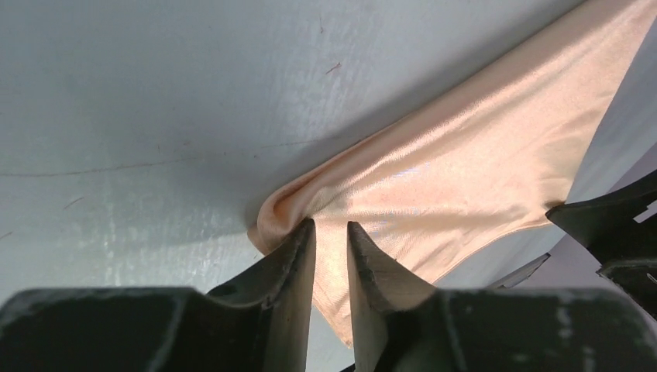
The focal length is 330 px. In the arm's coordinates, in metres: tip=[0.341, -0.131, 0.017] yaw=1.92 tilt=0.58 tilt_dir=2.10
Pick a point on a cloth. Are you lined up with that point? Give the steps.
Cloth: pixel (452, 181)
Where the gripper would land: (320, 219)
Error right in the picture: about 0.093 m
Error up in the picture: about -0.022 m (measured in the arm's xy plane; from this camera angle, the point appears above the landing spot)
Picture right, in the arm's axes = (cos(yaw), sin(yaw)) = (cos(1.92), sin(1.92)) = (-0.342, 0.940)
Picture up, in the arm's axes = (-sin(yaw), cos(yaw)) = (-0.940, -0.342)
Move = error right * picture right + error up * picture up = 0.093 * (-0.342, 0.940) + (-0.022) * (-0.940, -0.342) = (-0.011, 0.095) m
Target = tip + move = (0.341, -0.131) + (-0.011, 0.095) = (0.330, -0.036) m
Distance to move = sqrt((-0.011)^2 + 0.095^2) = 0.096 m
Lined up (within 0.02 m)? 0.096 >= 0.02, so no
